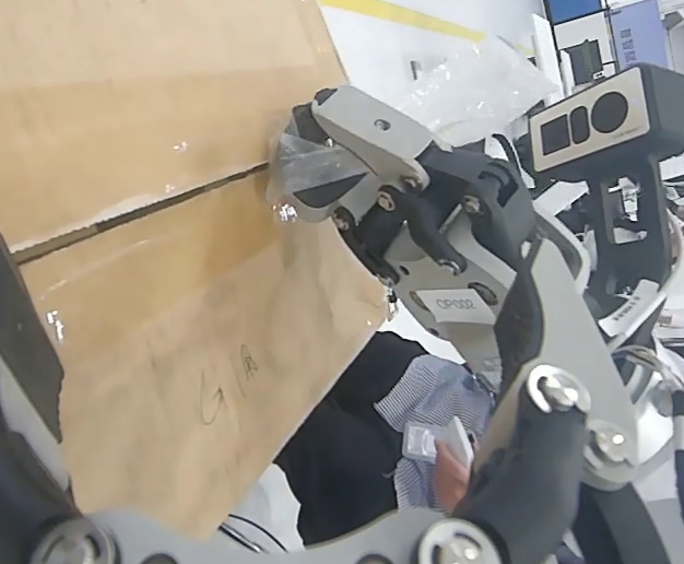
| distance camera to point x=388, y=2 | 2708 mm. |
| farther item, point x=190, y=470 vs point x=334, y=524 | Point x=334, y=524. |
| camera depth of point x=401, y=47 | 2791 mm. |
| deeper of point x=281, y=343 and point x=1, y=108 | Point x=281, y=343. |
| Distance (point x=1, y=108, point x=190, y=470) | 127 mm. |
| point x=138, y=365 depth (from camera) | 163 mm. |
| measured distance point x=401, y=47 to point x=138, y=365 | 2964 mm. |
